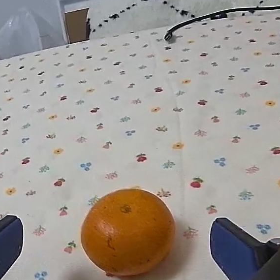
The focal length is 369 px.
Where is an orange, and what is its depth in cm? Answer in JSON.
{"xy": [128, 232], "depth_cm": 15.6}
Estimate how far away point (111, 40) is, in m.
0.438
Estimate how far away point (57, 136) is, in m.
0.290
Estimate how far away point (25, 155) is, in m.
0.278
